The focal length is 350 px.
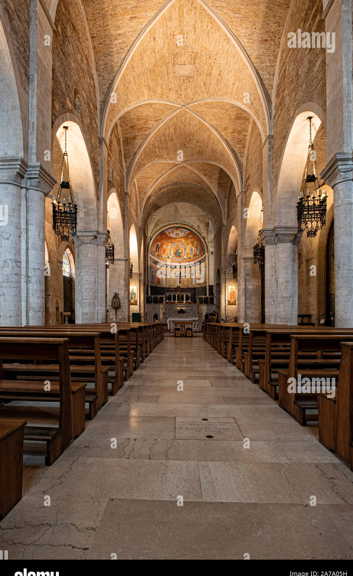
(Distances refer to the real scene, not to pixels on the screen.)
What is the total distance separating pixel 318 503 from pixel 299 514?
0.19 m

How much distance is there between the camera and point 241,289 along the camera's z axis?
52.1 feet

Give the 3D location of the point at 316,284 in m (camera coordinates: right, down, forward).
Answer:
(6.86, -0.17, 16.90)

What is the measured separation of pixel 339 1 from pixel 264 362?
6555 mm

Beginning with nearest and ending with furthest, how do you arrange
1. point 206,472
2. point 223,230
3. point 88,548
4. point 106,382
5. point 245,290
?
point 88,548, point 206,472, point 106,382, point 245,290, point 223,230

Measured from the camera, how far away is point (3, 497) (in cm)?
185

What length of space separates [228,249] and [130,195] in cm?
668

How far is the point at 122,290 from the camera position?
16.6m

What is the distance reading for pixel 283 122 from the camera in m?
10.5

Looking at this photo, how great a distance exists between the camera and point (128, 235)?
1744 cm

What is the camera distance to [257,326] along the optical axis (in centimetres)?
809

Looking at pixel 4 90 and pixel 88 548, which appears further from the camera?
pixel 4 90

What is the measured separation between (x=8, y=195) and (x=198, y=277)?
92.1ft

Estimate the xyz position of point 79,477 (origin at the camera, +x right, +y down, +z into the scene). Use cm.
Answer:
(-63, 124, 227)

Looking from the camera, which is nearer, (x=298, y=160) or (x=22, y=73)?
(x=22, y=73)

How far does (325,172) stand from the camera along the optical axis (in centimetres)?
642

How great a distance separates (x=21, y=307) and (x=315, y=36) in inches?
343

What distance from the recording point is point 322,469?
2396 millimetres

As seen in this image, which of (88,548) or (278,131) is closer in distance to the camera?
(88,548)

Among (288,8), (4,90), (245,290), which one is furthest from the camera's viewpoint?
(245,290)

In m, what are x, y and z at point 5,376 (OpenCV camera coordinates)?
(-1.87, 0.97, 3.84)

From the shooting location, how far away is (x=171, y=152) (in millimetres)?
19243

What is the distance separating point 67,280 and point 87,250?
35.5 ft
